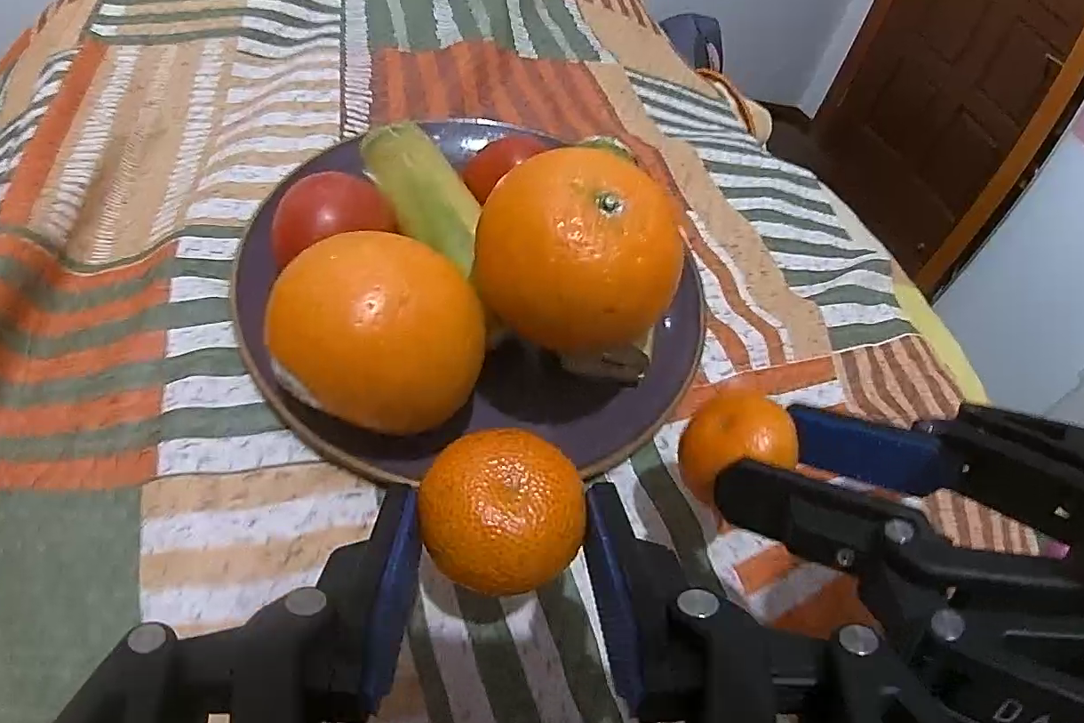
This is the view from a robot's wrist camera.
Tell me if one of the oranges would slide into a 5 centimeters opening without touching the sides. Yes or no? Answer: no
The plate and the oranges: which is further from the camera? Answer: the plate
